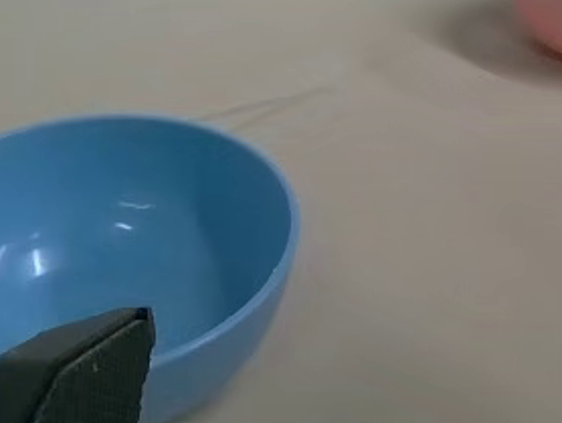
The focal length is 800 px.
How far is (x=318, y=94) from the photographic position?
0.43m

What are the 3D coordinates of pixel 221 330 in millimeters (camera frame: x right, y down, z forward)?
(-16, 32, 216)

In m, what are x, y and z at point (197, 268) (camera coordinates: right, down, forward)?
(-0.030, 0.021, 0.295)

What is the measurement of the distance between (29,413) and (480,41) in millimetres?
438

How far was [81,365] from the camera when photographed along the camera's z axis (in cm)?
8.0

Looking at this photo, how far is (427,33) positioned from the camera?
47.8 centimetres

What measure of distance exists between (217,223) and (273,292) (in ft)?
0.23

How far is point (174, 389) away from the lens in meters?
0.23

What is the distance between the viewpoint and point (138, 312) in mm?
101

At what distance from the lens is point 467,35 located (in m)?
0.48

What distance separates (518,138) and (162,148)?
0.18 m

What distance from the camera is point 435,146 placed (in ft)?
1.25

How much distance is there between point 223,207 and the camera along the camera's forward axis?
0.29 meters

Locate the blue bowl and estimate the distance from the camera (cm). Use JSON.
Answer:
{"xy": [77, 262], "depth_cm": 30.3}

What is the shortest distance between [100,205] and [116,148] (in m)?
0.02
